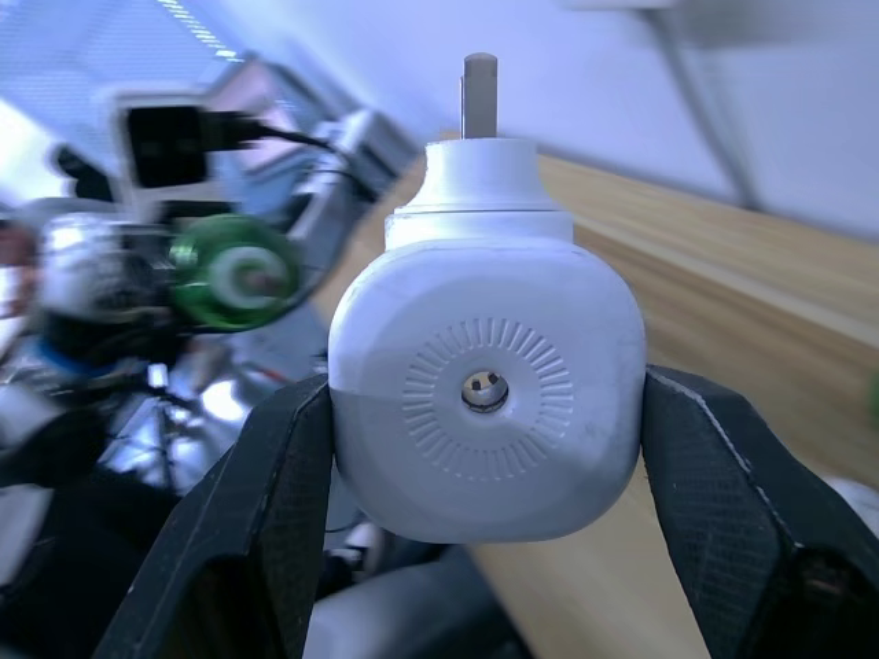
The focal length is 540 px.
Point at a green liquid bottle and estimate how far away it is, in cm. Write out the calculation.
Position in the image: (236, 267)
Endpoints: (174, 277), (298, 268)
Span in the image = √((298 − 174)² + (277 − 268)²) = 124 px
Physical span ≈ 4.9 cm
Distance = focal length × physical span ÷ span in the image = 540 × 4.9 ÷ 124 = 21.3 cm
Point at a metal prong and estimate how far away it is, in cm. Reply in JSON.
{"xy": [481, 67], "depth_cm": 10.7}
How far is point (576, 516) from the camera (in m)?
0.097
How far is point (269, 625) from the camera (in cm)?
6.3
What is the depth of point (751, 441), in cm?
6.8
